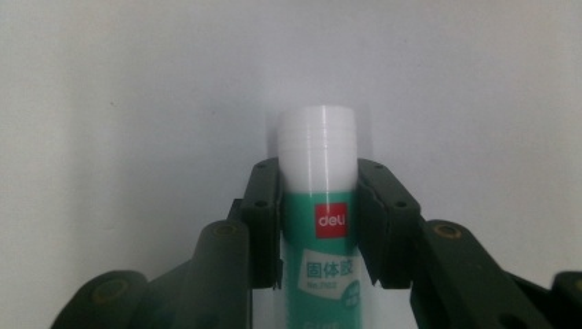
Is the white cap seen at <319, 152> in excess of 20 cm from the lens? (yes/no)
No
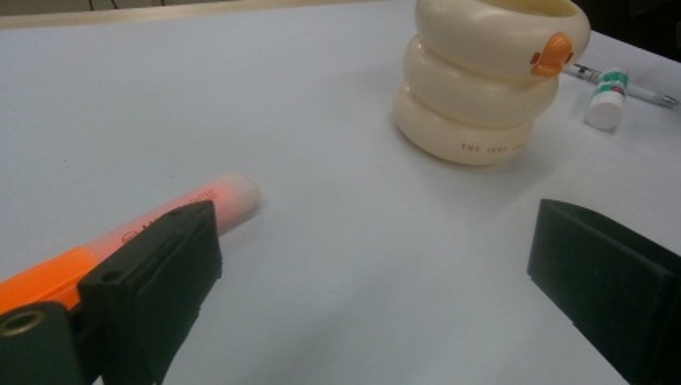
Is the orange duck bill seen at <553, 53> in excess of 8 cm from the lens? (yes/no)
Yes
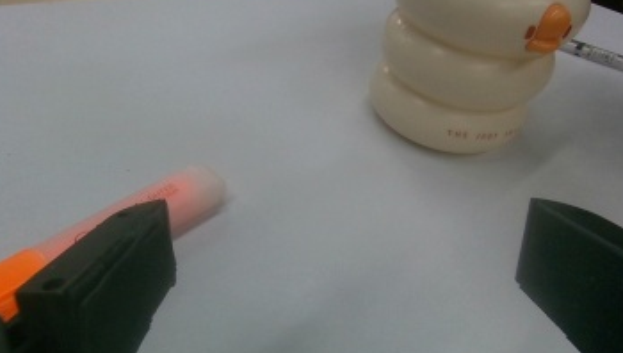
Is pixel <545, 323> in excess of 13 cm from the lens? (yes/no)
Yes
